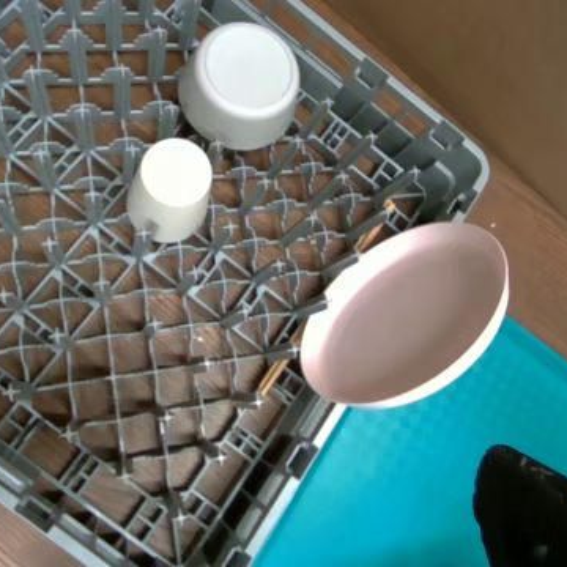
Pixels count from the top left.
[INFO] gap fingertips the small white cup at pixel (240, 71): 42.6 cm
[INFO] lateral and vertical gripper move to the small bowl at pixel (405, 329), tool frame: 14.0 cm to the right, then 14.3 cm down
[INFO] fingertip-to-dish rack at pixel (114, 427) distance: 40.2 cm
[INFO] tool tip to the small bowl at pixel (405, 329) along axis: 28.5 cm
